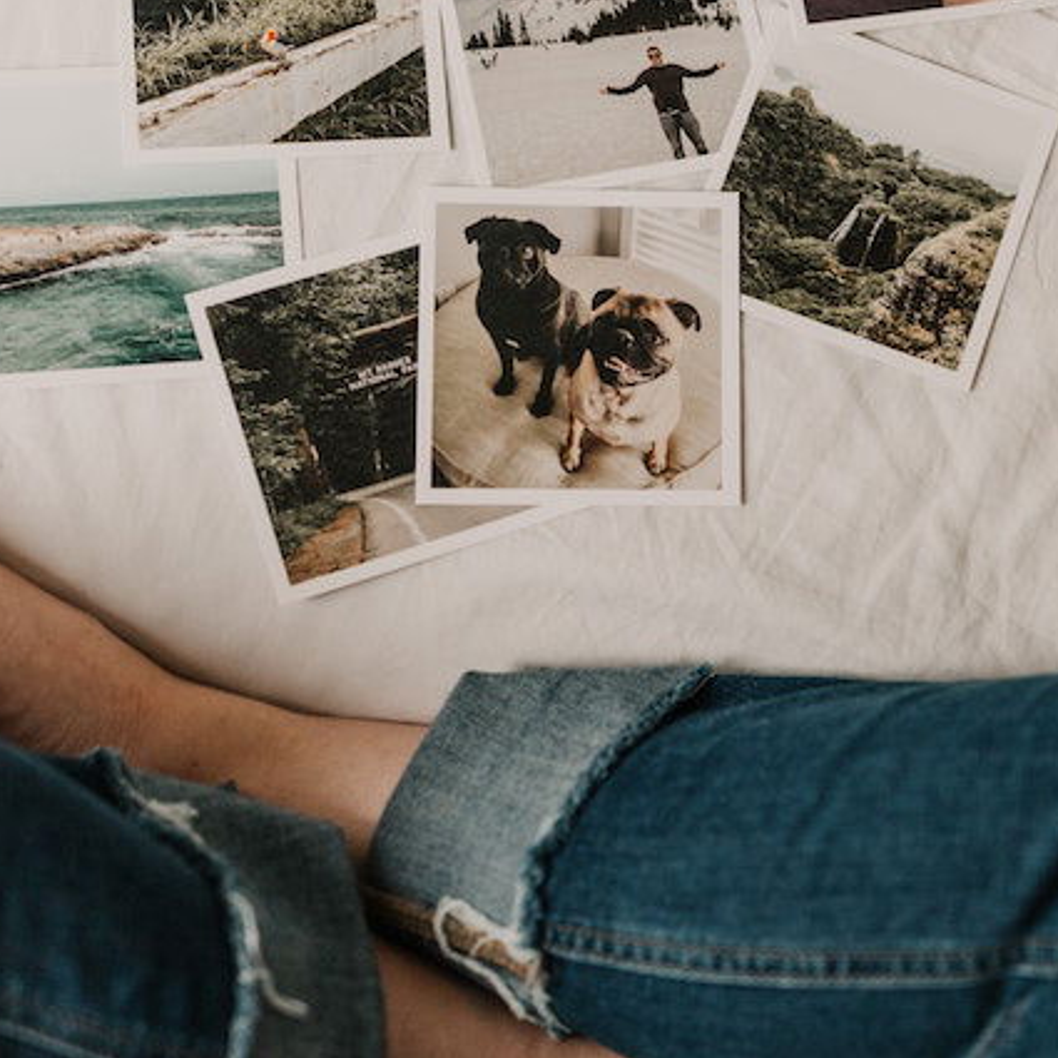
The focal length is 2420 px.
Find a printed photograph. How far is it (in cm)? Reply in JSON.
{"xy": [884, 200], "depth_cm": 102.7}
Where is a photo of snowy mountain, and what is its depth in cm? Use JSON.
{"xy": [598, 33], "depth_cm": 103.5}
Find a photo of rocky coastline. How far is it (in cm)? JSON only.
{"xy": [100, 230], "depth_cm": 101.3}
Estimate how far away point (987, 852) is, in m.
0.828
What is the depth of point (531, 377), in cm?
101.5
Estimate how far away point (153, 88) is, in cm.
101.8
